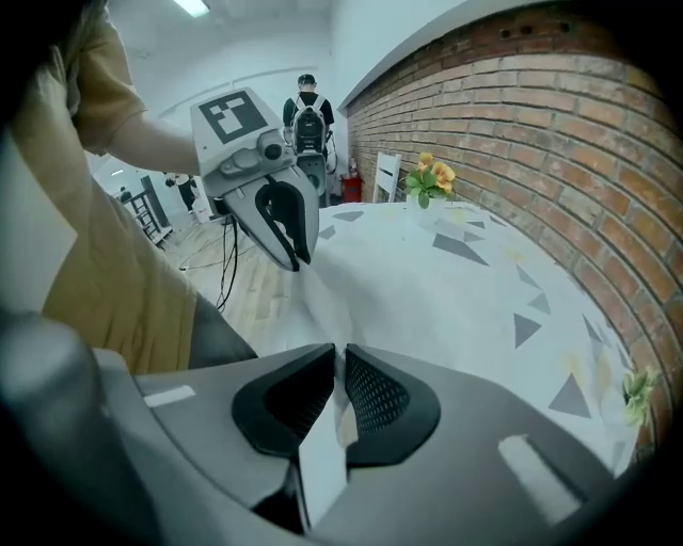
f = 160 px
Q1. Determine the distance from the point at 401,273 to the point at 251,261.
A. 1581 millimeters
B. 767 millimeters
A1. A. 1581 millimeters

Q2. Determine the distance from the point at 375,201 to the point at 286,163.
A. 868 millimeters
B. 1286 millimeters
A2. B. 1286 millimeters

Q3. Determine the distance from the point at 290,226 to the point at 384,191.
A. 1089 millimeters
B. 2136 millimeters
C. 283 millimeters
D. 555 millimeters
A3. A. 1089 millimeters

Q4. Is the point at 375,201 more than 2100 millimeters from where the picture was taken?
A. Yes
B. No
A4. B. No

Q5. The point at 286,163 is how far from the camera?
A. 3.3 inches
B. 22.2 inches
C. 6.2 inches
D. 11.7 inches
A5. C. 6.2 inches

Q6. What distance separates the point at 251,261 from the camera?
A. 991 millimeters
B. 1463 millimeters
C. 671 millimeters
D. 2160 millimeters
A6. B. 1463 millimeters

